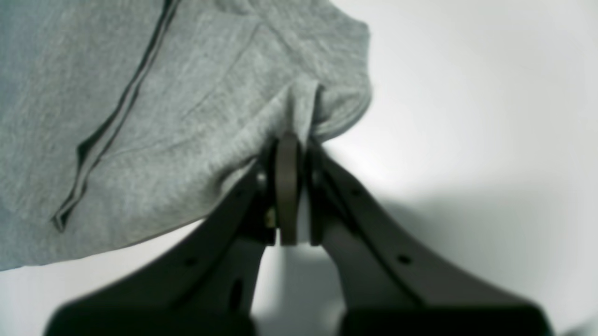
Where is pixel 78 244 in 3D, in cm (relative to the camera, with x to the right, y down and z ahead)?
(-10.8, 3.7, 12.4)

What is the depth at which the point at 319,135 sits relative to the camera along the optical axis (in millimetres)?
102

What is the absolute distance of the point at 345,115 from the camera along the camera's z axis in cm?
10.1

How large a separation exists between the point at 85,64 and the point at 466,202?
18.9 cm

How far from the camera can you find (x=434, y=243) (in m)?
0.095

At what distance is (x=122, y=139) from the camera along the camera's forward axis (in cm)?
12.3

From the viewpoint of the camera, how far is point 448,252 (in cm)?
9.4

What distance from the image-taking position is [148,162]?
0.118m

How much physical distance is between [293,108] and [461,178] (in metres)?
0.070

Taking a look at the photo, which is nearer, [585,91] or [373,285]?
[373,285]

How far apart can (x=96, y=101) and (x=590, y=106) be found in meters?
0.206

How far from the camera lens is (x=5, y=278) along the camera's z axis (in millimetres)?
150

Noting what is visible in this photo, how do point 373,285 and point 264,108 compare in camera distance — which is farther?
point 264,108

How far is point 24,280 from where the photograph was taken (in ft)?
0.479

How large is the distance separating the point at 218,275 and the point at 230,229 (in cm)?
1.3

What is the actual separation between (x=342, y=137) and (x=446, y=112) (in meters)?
0.040

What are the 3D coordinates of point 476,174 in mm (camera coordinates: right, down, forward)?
(64, 2, 92)

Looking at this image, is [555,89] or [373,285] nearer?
[373,285]

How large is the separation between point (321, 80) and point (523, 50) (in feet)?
0.239

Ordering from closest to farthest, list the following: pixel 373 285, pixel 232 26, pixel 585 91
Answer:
1. pixel 373 285
2. pixel 585 91
3. pixel 232 26

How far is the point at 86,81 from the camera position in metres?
0.131

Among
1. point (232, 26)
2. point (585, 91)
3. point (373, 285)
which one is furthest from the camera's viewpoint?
point (232, 26)

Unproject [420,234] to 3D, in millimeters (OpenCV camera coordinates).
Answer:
(46, 25, 97)
